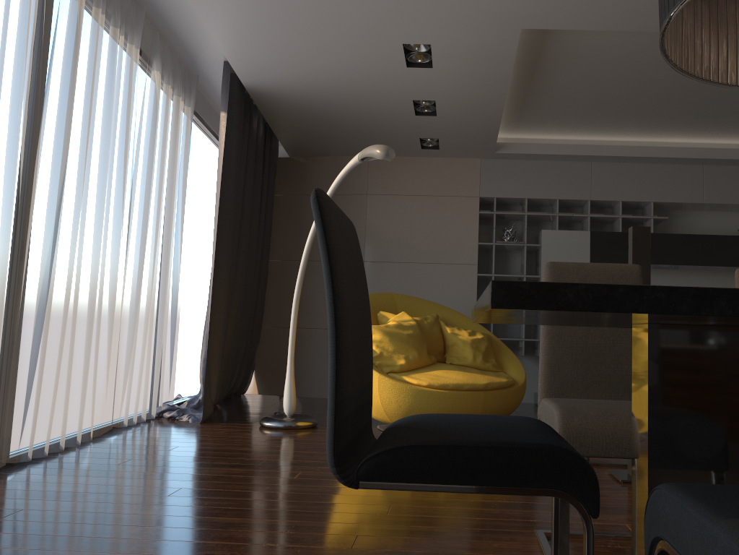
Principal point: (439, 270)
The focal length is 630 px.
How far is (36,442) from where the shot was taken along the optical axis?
3106mm

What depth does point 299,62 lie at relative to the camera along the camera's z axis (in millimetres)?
4352

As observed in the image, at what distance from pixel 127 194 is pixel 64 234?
786 millimetres

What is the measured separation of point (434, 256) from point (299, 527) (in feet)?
14.5

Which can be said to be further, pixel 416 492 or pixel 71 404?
pixel 71 404

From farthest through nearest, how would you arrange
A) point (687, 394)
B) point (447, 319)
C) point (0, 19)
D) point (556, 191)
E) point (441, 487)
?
1. point (556, 191)
2. point (447, 319)
3. point (0, 19)
4. point (687, 394)
5. point (441, 487)

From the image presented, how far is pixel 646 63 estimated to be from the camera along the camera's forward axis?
461cm

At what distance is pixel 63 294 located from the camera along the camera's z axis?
325cm

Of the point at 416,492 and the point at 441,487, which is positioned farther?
the point at 416,492

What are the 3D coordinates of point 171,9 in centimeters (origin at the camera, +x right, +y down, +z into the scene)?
(-171, -167, 405)

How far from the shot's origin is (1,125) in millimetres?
2726

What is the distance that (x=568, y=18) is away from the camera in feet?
11.9

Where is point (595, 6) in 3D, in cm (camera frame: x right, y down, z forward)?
(86, -145, 348)

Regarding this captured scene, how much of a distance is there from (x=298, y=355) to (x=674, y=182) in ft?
13.9

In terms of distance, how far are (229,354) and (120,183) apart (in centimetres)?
204

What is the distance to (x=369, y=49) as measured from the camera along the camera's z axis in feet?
13.5

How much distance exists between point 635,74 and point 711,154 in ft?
6.32

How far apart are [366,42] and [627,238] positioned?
356 centimetres

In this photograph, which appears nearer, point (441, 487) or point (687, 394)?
point (441, 487)

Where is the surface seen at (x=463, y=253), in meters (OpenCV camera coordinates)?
(0.25, -0.18, 6.46)

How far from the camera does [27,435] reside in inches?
118

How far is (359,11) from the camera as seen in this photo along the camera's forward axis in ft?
11.9

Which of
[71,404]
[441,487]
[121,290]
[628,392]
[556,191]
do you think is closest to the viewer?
[441,487]
